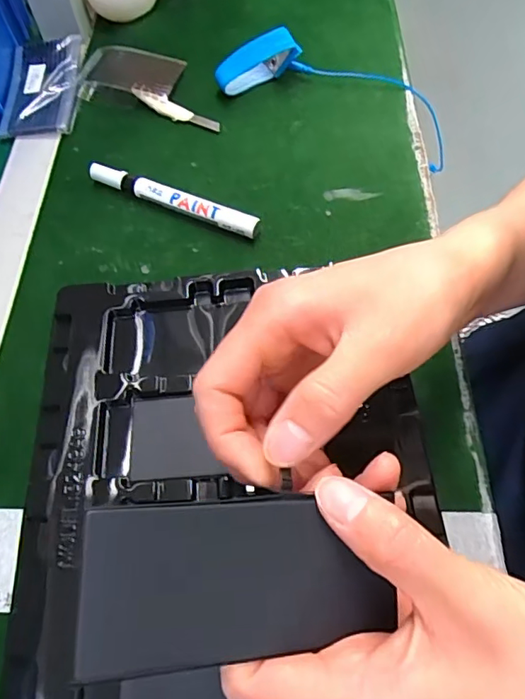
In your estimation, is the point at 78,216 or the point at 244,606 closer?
the point at 244,606

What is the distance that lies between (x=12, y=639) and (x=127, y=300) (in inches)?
7.58

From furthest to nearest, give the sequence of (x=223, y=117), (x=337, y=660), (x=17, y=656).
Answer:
(x=223, y=117) > (x=17, y=656) > (x=337, y=660)

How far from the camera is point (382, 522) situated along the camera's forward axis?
0.568 feet

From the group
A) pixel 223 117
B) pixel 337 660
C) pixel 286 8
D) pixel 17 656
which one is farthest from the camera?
pixel 286 8

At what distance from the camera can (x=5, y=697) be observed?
0.850 ft

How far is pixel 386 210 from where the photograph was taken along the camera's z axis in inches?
14.93

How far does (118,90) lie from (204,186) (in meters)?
0.123

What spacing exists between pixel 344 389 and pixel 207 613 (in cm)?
8.5

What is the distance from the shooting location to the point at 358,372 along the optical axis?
188 millimetres

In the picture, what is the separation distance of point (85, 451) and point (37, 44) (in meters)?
0.382

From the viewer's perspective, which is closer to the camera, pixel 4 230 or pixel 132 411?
pixel 132 411

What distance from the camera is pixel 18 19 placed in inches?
17.46

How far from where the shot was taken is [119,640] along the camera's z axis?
0.532 ft

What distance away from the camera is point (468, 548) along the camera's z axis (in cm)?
28.2

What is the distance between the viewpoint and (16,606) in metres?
0.276

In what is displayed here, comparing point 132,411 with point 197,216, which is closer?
point 132,411

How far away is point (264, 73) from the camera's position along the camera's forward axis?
0.442 metres

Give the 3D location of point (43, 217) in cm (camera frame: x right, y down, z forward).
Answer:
(-16.7, -10.1, 38.5)

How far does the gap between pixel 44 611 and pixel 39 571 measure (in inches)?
0.77

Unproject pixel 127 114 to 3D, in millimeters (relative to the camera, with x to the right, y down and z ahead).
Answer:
(-115, -199, 423)

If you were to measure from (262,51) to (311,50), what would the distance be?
0.066 meters

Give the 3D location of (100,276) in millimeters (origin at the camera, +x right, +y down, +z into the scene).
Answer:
(-115, -52, 362)
